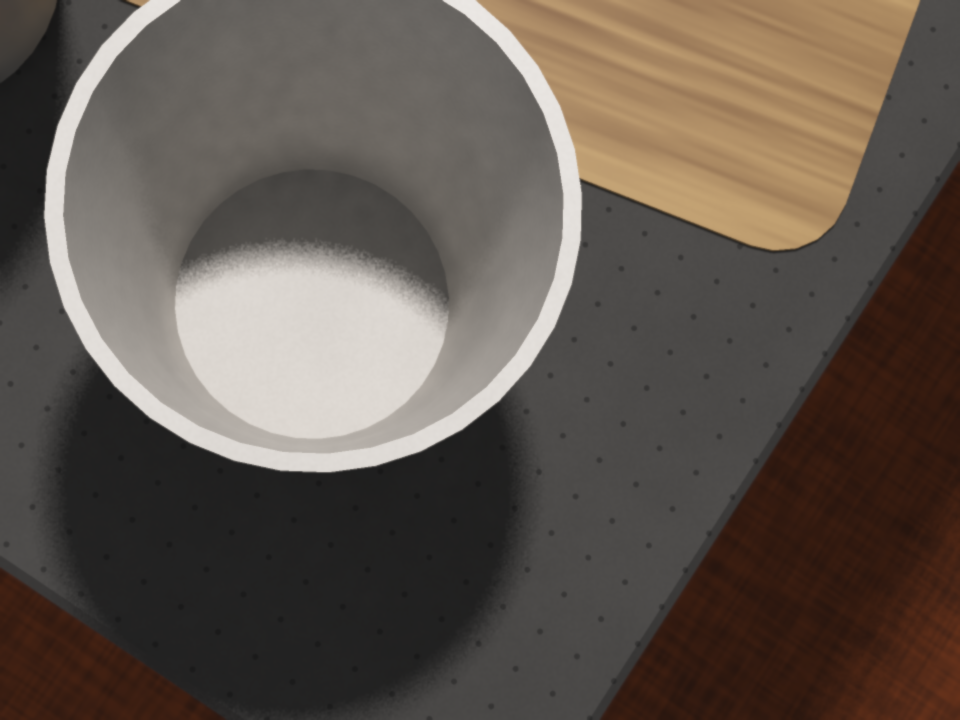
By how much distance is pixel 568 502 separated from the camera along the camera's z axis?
49.2cm

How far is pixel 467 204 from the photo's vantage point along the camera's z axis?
0.46 m

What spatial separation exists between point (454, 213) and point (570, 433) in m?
0.06

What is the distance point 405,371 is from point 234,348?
0.04 metres

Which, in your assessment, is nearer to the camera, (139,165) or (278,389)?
(139,165)

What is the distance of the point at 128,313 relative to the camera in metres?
0.43

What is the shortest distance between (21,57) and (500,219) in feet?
0.37

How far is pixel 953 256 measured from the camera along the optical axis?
1.42 meters

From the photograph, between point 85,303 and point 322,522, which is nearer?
point 85,303

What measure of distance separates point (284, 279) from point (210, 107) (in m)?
0.06

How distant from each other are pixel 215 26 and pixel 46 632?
974 millimetres

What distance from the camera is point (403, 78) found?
43.9cm

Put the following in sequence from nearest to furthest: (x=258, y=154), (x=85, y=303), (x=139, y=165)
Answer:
(x=85, y=303)
(x=139, y=165)
(x=258, y=154)

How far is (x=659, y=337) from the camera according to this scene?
0.50m

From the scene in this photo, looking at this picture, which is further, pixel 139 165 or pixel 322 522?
pixel 322 522

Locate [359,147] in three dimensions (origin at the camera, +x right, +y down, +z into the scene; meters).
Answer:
(-0.024, -0.042, 0.479)

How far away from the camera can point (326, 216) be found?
0.49 meters

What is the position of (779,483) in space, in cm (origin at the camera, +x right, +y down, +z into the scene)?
(17.2, 7.1, 138.8)

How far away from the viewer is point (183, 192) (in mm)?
469

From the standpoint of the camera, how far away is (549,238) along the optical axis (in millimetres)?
407

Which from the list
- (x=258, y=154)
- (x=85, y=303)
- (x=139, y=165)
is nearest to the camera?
(x=85, y=303)

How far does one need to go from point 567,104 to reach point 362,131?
0.174 feet

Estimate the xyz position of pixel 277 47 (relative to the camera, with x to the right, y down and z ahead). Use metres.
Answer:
(-0.036, -0.056, 0.433)
